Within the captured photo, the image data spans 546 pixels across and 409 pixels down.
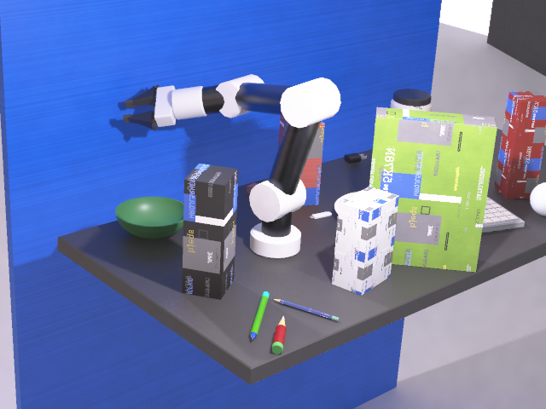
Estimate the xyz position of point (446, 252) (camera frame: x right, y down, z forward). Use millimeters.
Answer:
(300, 83, 1791)

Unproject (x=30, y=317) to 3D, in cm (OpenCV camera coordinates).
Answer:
(-48.3, 22.5, 205.7)

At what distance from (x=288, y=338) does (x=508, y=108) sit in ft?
2.625

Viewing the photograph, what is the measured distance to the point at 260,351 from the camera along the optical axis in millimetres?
1525

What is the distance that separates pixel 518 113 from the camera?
204.4cm

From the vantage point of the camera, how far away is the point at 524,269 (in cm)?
378.7

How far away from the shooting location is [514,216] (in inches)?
78.45

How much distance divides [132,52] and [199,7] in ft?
0.575

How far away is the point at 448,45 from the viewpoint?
22.135 feet

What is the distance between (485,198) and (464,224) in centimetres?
5.8

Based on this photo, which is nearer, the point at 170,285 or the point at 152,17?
the point at 170,285

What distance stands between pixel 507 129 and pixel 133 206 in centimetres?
77.2

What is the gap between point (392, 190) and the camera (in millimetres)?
1757

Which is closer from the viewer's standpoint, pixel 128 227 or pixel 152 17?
pixel 128 227

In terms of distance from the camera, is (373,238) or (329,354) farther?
(329,354)

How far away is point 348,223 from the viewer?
167.2 cm

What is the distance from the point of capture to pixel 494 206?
2.030 metres

